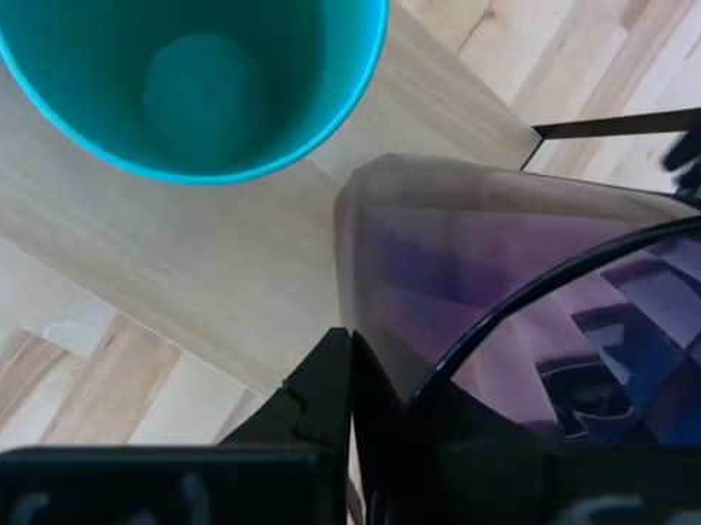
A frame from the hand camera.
[request] Along the camera's viewing axis, how much farther is the surface at [631, 143] than the green cup at [193, 102]? Use a full sentence.
[reply] The surface at [631, 143] sits deeper in the scene than the green cup at [193, 102], by 12.2 centimetres.
[request] Between the surface at [194, 341] and the surface at [60, 165], which is further from where the shot was taken? Use a full sentence.
[reply] Between the surface at [60, 165] and the surface at [194, 341], the more distant from the lens is the surface at [194, 341].
[request] How far does the surface at [60, 165] sit from the green cup at [193, 102]? Use a full sentence.
[reply] The green cup at [193, 102] and the surface at [60, 165] are 6.5 centimetres apart.
